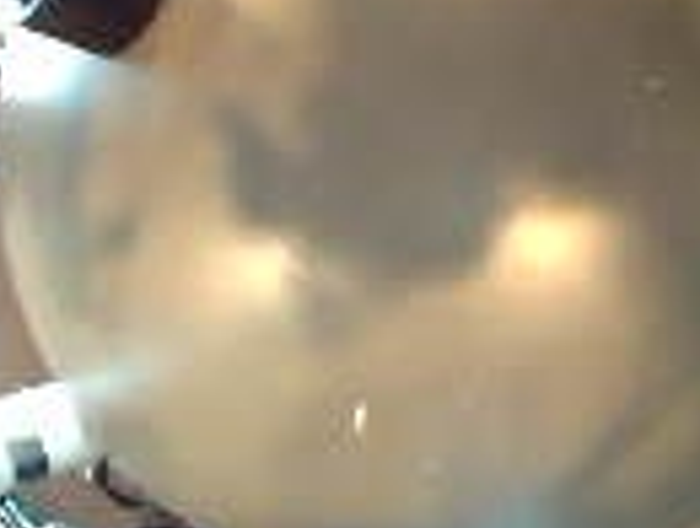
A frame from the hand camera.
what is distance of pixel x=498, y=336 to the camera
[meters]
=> About 0.195 meters from the camera.
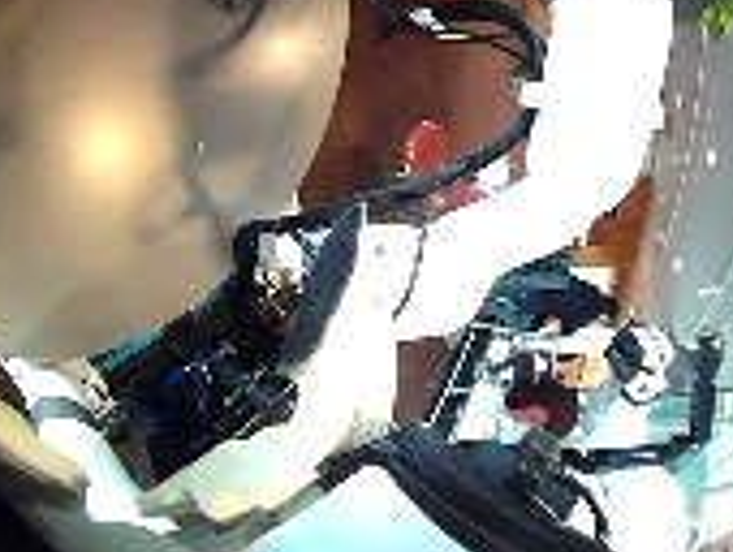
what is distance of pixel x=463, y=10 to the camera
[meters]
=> About 0.225 meters from the camera.
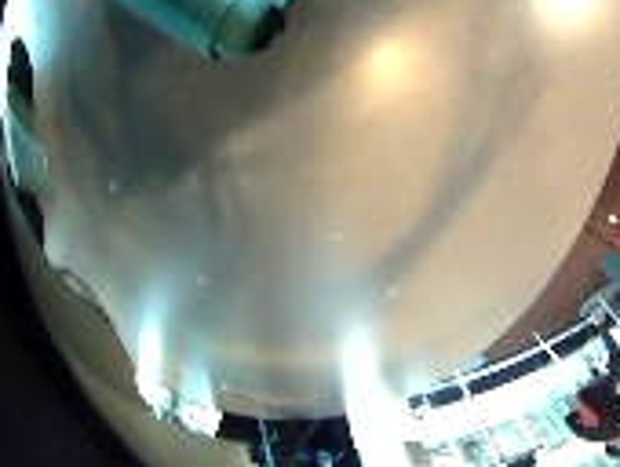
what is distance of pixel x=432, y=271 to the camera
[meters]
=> About 0.122 meters from the camera.
